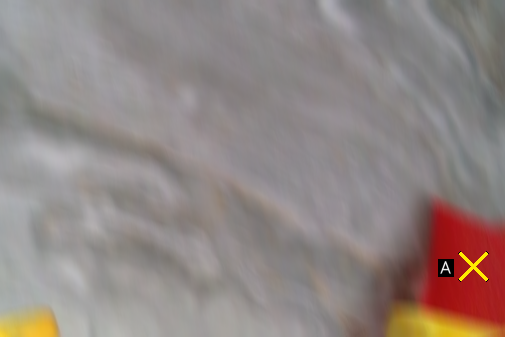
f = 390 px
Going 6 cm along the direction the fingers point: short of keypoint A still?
yes
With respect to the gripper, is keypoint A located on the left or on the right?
right
